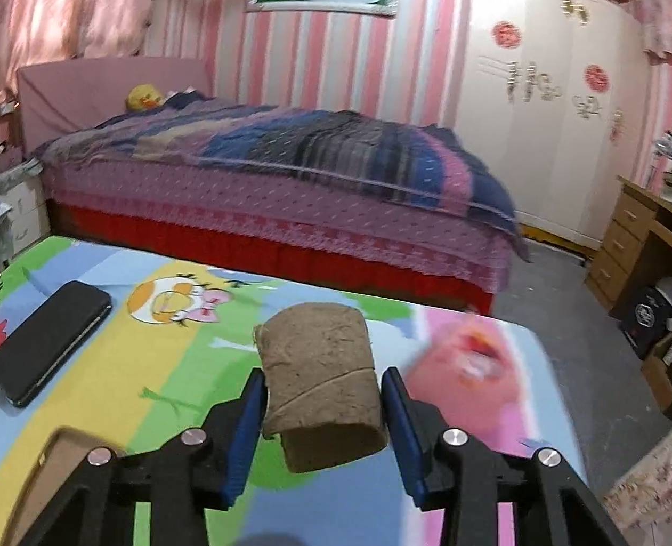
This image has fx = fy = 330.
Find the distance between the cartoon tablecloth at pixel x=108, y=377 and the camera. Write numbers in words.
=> two hundred eleven millimetres
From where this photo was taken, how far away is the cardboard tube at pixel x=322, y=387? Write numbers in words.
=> one hundred three millimetres
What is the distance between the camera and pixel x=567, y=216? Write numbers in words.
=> two thousand eighteen millimetres
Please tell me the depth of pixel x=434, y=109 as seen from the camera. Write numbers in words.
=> two thousand four hundred thirty-nine millimetres
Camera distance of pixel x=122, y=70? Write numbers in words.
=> one thousand five hundred eighty-eight millimetres
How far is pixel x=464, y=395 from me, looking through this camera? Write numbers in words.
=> one hundred eighty-eight millimetres
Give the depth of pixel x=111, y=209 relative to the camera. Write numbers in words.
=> one thousand ninety-seven millimetres
